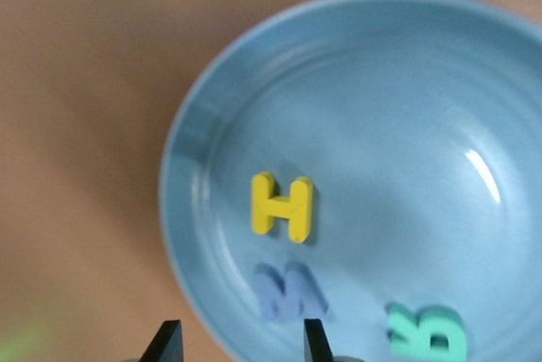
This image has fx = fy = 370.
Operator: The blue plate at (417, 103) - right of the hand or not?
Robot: yes
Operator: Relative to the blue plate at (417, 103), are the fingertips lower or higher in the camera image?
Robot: lower
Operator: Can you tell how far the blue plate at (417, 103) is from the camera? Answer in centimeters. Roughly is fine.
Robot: 15 centimetres
